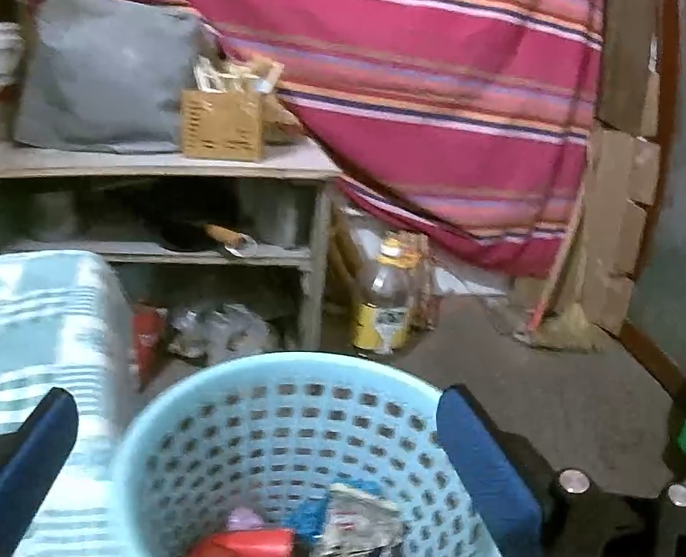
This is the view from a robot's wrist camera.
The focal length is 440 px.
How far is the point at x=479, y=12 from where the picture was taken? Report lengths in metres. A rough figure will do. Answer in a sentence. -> Along the camera's viewing axis, the point at x=479, y=12 is 1.05 metres out.
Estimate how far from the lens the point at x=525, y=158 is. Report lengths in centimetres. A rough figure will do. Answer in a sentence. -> From the lens, the point at x=525, y=158 is about 128 centimetres away.
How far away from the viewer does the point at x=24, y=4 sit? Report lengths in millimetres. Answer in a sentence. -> The point at x=24, y=4 appears at a camera distance of 806 millimetres.
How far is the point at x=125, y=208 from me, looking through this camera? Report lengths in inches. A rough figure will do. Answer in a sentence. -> In this image, the depth of the point at x=125, y=208 is roughly 40 inches.
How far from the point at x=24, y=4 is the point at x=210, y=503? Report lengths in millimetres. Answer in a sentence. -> The point at x=210, y=503 and the point at x=24, y=4 sit about 1302 millimetres from each other.
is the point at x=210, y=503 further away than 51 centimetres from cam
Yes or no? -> no
